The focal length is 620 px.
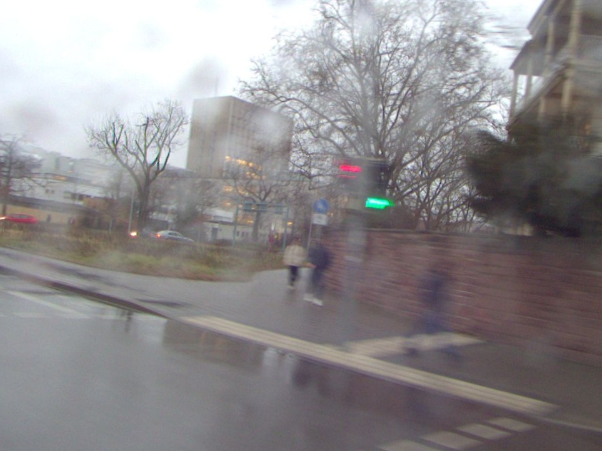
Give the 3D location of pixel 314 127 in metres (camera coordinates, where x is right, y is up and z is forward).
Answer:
(0.76, 5.31, 35.20)

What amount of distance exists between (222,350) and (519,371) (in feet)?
16.1

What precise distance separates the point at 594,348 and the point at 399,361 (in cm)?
430

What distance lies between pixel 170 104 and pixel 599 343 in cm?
4137

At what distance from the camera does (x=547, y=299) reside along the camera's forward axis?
12.5m

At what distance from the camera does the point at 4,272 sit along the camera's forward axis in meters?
17.0

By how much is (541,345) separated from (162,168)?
4030cm

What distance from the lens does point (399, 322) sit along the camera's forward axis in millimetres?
14996

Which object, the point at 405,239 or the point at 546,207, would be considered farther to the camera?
the point at 405,239

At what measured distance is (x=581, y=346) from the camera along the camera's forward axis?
11.7 metres

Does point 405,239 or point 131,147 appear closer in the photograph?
point 405,239

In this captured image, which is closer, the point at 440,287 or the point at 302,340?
the point at 440,287

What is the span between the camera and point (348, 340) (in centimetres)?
1026

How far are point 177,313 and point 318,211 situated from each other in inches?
541

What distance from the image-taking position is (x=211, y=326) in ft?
38.0

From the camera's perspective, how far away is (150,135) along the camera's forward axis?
1890 inches

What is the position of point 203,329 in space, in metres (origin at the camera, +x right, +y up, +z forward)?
(-1.79, -1.84, 11.34)

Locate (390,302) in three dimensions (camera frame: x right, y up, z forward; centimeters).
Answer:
(253, -209, 1729)

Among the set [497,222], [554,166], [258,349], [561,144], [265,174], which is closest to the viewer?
[258,349]

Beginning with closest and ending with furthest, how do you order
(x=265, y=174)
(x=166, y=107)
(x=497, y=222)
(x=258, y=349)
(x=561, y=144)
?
(x=258, y=349), (x=561, y=144), (x=497, y=222), (x=265, y=174), (x=166, y=107)

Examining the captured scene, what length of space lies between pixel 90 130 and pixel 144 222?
25.4 ft

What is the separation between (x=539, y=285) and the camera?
12.6 m

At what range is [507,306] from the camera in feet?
43.5
